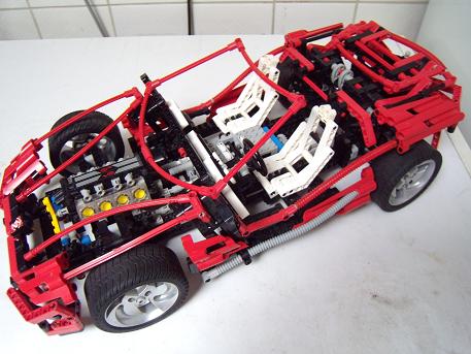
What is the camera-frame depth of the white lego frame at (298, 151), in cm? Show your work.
Opposite edges: (336, 113), (264, 189)
Real size parallel to the image plane ≈ 10.4 cm
Apparent size = √((336 − 264)² + (189 − 113)²) = 105 px
Focal length ≈ 380 px
Distance from the camera = focal length × real size ÷ apparent size = 380 × 10.4 ÷ 105 = 37.6 cm
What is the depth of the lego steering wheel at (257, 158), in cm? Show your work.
Opposite edges: (242, 139), (266, 175)
Real size parallel to the image plane ≈ 4.1 cm
Apparent size = √((266 − 242)² + (175 − 139)²) = 43 px
Distance from the camera = focal length × real size ÷ apparent size = 380 × 4.1 ÷ 43 = 36.2 cm
